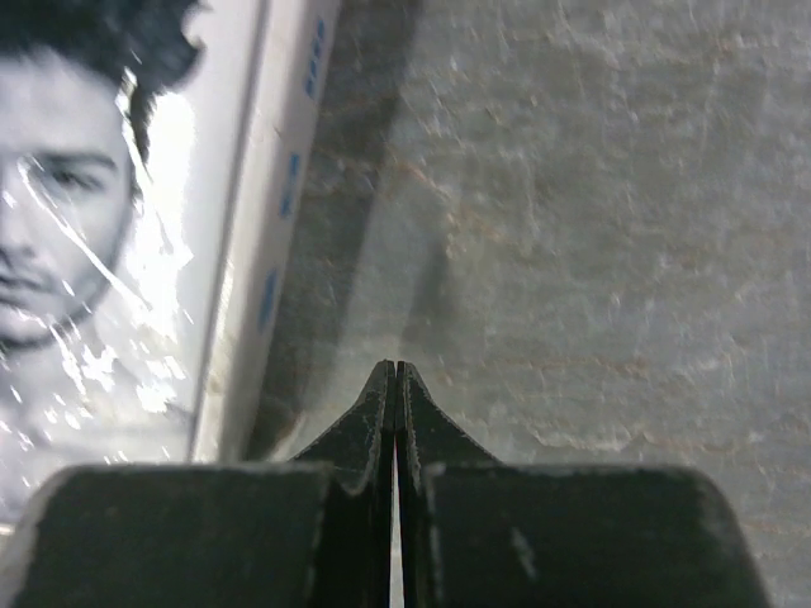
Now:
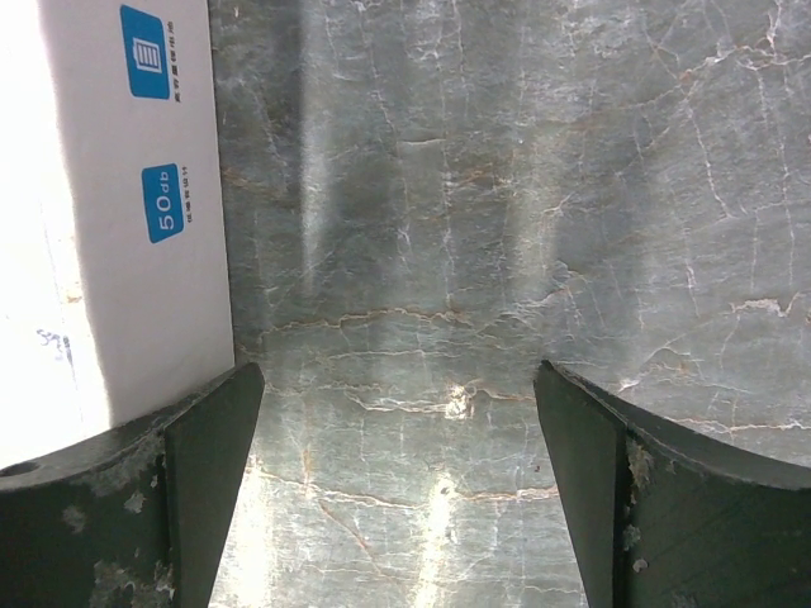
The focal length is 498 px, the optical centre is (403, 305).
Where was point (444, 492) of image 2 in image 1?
hidden
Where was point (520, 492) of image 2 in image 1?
hidden
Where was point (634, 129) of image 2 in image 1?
[807, 242]
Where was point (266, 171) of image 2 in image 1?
[519, 231]
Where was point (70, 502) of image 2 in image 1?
on the gripper
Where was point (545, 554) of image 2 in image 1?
hidden
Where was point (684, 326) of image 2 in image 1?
[807, 396]
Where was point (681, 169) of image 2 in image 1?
out of view
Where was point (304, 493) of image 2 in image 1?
hidden
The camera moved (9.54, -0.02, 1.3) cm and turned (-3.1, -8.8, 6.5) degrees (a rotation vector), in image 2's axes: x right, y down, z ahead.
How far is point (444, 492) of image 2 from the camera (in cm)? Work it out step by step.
In image 1: hidden, so can't triangulate
Depth by eye ≈ 17.1 cm
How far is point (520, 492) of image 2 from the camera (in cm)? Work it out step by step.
In image 1: hidden, so can't triangulate
Depth by eye ≈ 16.9 cm
